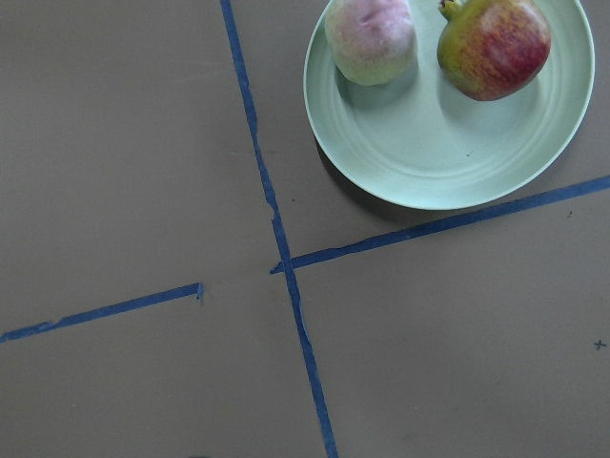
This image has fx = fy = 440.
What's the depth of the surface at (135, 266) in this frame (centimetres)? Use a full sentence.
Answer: Relative to the camera, the surface at (135, 266) sits at a depth of 45.3cm.
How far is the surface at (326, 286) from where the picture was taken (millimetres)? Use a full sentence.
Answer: Looking through the camera, the surface at (326, 286) is about 407mm away.
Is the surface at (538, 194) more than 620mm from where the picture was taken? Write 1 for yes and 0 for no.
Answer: 0
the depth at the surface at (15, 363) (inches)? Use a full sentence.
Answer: The surface at (15, 363) appears at a camera distance of 19.1in.
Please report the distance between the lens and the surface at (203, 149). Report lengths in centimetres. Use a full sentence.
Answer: The estimated depth of the surface at (203, 149) from the camera is 43.9cm.
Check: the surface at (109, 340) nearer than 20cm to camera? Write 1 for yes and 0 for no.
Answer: 0
